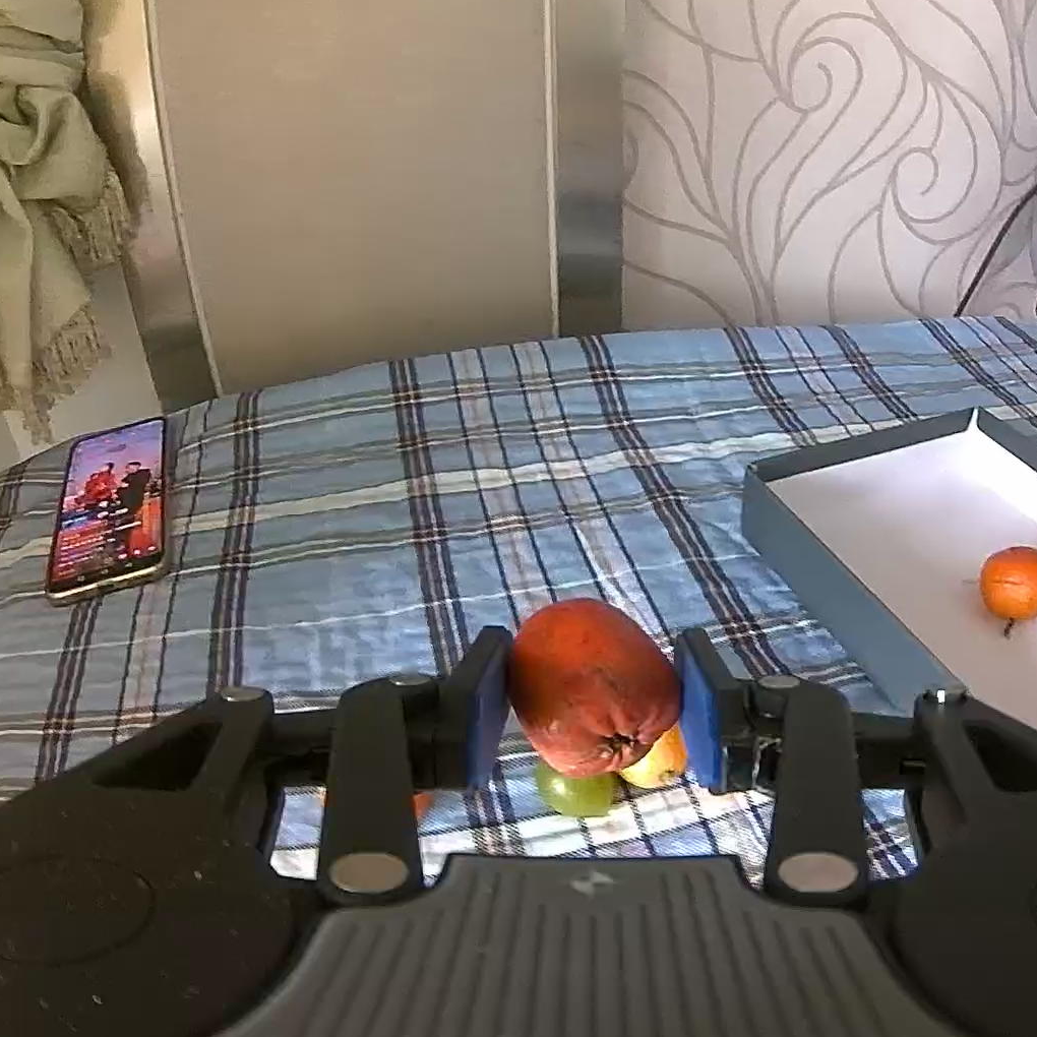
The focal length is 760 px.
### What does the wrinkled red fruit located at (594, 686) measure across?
My estimate is 2.9 cm.

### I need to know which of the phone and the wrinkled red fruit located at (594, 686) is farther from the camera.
It would be the phone.

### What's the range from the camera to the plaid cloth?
Approximately 39.7 cm.

